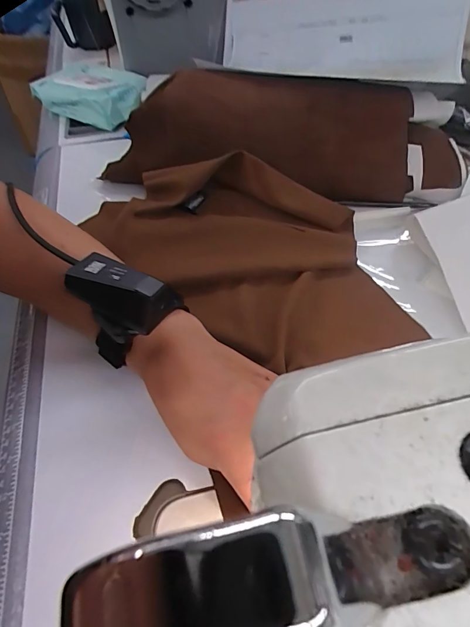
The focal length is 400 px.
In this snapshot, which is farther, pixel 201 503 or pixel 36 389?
pixel 36 389

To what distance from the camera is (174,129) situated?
0.454 meters

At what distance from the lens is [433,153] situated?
0.457 m

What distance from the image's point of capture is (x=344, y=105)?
432mm

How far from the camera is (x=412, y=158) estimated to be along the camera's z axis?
1.418 ft

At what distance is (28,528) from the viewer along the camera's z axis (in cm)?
25.4

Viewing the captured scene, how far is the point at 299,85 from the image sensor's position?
0.452 meters

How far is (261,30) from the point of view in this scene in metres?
0.544

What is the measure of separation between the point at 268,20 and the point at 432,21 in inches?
8.07

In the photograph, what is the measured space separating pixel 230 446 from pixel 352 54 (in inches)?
21.65

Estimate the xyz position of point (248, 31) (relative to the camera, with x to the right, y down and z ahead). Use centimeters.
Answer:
(1.9, -38.5, 54.6)

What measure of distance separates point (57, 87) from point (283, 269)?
0.419 meters

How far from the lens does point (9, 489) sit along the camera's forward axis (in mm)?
276

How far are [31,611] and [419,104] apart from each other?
0.564 m

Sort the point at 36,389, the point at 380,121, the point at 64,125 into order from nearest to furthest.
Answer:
the point at 36,389, the point at 380,121, the point at 64,125

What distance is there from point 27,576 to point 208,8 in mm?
637

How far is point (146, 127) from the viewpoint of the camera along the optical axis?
446 mm

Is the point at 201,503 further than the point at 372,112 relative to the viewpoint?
No

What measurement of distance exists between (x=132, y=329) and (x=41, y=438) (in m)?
0.113

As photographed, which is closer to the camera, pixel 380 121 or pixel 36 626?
pixel 36 626

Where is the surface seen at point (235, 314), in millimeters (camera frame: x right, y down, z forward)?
(1, 1, 347)

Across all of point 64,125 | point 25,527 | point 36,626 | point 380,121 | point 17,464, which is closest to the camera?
point 36,626

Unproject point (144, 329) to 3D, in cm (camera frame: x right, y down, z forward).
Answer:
(-5.9, 1.0, 25.9)
